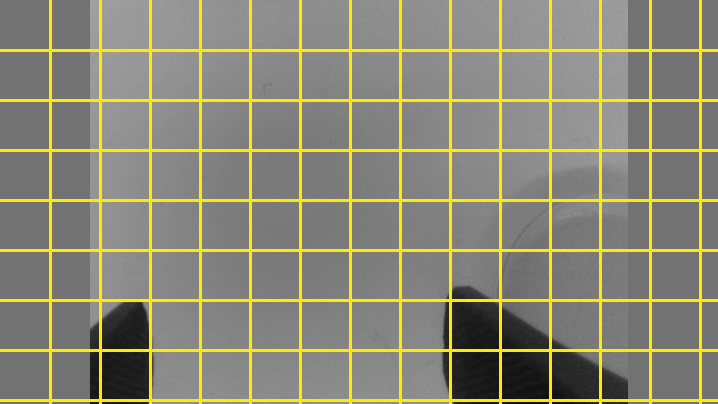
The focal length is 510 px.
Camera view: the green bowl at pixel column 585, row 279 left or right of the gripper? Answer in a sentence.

Compared with the jaws, the green bowl at pixel column 585, row 279 is off to the right.

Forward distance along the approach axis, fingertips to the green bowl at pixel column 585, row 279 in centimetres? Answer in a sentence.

Counting only the direction the gripper points, the green bowl at pixel column 585, row 279 is ahead of the jaw tips by 24.1 centimeters.

